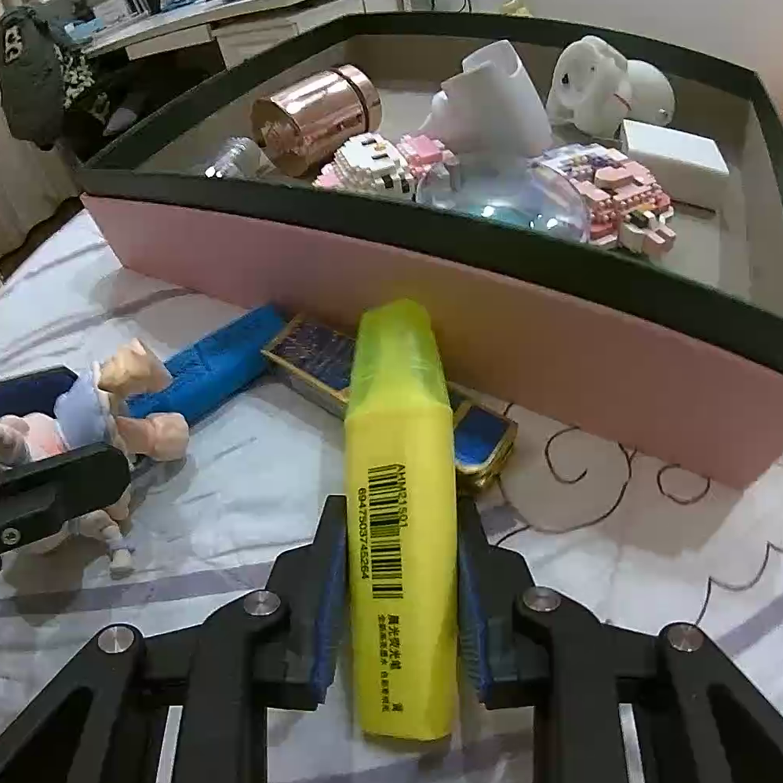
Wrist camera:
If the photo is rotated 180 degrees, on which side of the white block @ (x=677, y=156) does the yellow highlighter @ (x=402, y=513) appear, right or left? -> Right
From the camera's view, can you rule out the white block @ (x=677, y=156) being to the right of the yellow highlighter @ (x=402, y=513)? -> No
